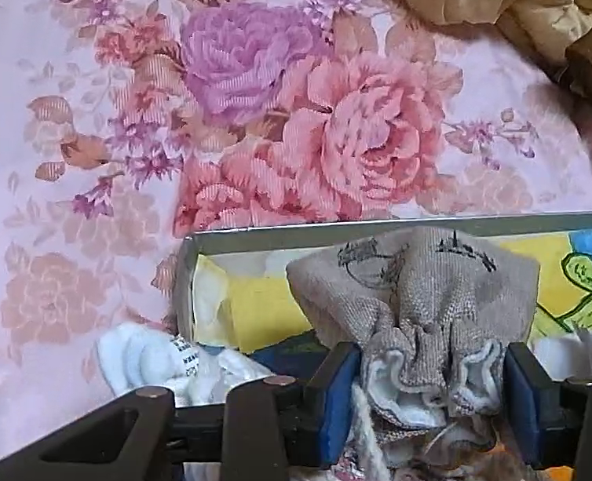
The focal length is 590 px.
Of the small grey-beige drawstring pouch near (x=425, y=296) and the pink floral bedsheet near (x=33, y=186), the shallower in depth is the small grey-beige drawstring pouch.
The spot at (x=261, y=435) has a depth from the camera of 3 inches.
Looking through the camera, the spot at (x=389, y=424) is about 5 inches away.
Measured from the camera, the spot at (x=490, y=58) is 21 inches away.
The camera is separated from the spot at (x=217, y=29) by 18 inches.
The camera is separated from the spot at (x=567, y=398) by 4 inches.
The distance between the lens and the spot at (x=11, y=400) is 9 inches.
